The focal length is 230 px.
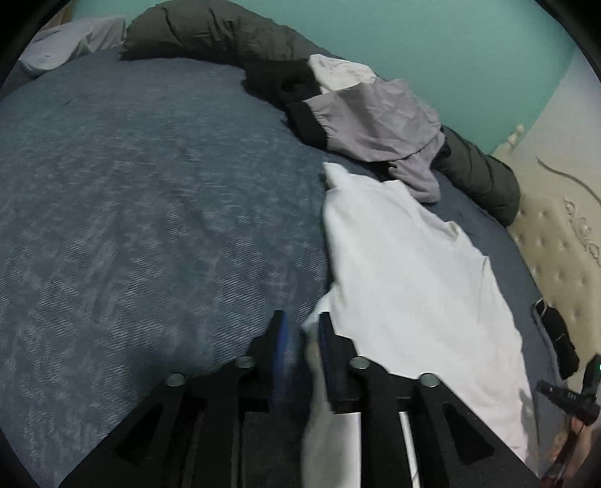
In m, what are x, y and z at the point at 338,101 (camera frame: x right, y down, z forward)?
(0.066, -0.262, 0.325)

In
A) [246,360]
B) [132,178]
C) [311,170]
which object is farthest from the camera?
[311,170]

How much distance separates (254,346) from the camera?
0.291 ft

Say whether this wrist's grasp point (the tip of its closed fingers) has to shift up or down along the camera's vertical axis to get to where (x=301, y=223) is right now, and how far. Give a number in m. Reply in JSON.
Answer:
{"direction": "up", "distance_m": 0.062}

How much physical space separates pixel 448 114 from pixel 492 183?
15.71 inches

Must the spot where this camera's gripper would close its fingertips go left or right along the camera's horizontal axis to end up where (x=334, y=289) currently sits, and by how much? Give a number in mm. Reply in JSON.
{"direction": "right", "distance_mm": 25}

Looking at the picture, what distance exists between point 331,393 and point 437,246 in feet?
1.00

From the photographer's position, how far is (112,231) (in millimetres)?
112

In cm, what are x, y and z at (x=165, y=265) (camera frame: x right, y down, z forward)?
(-7.9, 0.6, 12.0)

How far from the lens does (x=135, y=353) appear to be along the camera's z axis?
0.280ft

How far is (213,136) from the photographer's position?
224mm

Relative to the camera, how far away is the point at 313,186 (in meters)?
0.24

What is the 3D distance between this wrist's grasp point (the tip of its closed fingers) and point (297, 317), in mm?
13

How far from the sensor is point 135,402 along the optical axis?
0.07 m

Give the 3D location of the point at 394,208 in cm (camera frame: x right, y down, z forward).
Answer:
(13.0, -6.5, 29.0)

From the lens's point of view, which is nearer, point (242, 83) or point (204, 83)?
point (204, 83)

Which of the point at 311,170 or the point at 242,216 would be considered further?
the point at 311,170

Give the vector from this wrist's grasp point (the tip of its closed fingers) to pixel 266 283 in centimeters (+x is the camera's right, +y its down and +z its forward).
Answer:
(-2.1, -1.7, 1.6)

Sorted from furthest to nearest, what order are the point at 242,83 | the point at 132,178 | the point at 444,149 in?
the point at 444,149, the point at 242,83, the point at 132,178

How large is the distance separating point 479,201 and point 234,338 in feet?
3.55

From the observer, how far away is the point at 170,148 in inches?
7.10

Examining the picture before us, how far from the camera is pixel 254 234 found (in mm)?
165

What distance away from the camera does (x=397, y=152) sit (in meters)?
0.36

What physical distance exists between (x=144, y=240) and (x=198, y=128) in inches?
6.87

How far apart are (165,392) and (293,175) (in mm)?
229

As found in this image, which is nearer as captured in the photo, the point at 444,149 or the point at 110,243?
the point at 110,243

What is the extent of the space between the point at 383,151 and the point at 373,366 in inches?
15.01
